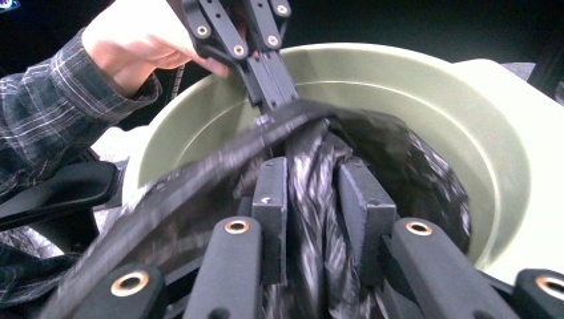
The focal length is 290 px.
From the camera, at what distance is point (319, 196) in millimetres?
92

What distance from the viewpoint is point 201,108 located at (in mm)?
223

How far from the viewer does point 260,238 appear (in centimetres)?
6.7

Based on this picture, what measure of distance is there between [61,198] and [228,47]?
0.396m

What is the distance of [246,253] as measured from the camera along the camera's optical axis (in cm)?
6.2

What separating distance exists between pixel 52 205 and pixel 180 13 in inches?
15.17

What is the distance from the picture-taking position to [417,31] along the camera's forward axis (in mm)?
1165

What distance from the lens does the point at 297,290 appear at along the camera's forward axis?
0.276 feet

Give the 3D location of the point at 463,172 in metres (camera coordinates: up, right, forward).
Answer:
(-0.008, 0.116, 0.184)

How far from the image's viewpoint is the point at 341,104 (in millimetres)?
260

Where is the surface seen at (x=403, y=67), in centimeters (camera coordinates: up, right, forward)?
(6.9, 9.1, 21.4)

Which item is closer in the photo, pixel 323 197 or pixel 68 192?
pixel 323 197

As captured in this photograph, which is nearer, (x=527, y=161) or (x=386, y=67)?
(x=527, y=161)

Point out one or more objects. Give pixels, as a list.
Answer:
- bag [406,165]

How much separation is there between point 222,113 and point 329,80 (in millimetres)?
95

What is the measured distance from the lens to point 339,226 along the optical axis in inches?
3.54

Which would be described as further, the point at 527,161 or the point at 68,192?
the point at 68,192

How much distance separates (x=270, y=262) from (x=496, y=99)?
0.165 meters
